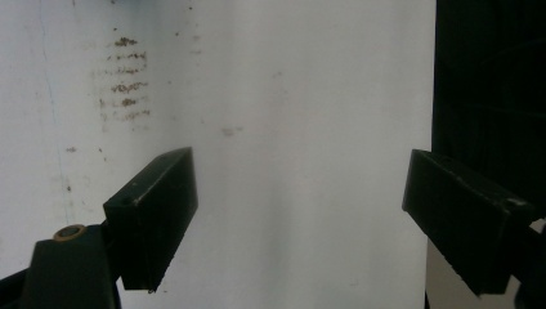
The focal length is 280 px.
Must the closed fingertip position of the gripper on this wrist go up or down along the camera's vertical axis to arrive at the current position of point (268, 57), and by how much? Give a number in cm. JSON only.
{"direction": "up", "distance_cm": 8.2}

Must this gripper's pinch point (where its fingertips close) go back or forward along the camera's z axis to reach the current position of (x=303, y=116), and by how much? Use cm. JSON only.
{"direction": "forward", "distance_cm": 10.6}

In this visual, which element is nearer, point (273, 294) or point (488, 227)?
point (488, 227)

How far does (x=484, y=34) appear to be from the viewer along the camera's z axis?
0.321 m

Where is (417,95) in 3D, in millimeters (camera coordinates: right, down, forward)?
(114, -46, 219)

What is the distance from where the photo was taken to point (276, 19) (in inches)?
8.33

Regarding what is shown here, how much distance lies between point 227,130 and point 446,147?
26.7 cm

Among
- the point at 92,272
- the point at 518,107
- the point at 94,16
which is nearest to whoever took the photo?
the point at 92,272

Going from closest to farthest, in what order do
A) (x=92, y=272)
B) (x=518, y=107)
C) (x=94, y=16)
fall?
(x=92, y=272) < (x=94, y=16) < (x=518, y=107)

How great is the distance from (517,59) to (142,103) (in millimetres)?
400

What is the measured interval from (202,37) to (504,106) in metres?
0.349

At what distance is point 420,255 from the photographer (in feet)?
0.772

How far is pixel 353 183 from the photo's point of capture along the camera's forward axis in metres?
0.227

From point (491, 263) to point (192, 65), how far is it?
210 millimetres

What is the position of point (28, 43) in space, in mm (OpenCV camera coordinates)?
(-187, -85, 212)

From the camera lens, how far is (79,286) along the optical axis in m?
0.051

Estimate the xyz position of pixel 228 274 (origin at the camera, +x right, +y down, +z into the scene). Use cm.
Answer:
(-3.8, 10.1, 23.4)

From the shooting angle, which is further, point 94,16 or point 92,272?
point 94,16

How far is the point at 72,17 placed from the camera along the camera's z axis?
0.690 feet

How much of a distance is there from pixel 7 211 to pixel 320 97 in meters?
0.269

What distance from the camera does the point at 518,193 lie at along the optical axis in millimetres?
326

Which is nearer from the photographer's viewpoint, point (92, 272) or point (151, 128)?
point (92, 272)

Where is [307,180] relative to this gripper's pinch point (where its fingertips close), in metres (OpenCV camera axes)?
(0.018, 0.014, 0.112)

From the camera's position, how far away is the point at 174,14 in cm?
21.1

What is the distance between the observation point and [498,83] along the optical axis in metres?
0.333

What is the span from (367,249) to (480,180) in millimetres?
173

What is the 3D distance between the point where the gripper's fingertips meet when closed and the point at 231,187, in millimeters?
122
